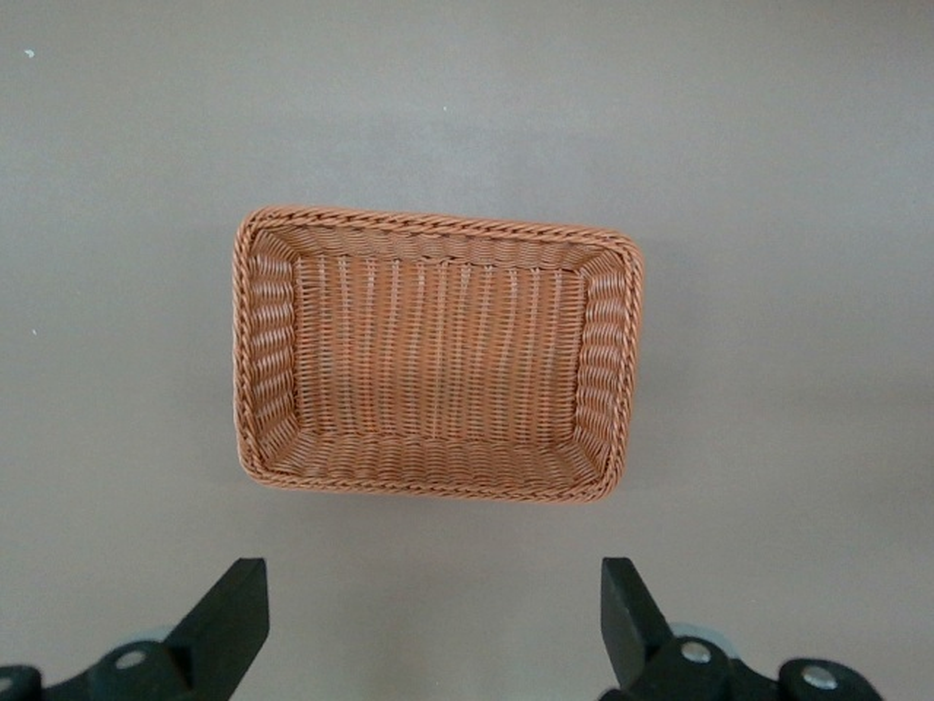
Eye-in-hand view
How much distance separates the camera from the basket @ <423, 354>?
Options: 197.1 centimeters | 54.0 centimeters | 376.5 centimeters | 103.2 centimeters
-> 54.0 centimeters
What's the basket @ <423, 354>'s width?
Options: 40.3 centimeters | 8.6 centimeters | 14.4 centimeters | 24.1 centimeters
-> 24.1 centimeters
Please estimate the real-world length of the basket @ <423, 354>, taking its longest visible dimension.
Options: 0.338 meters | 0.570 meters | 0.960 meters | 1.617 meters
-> 0.338 meters
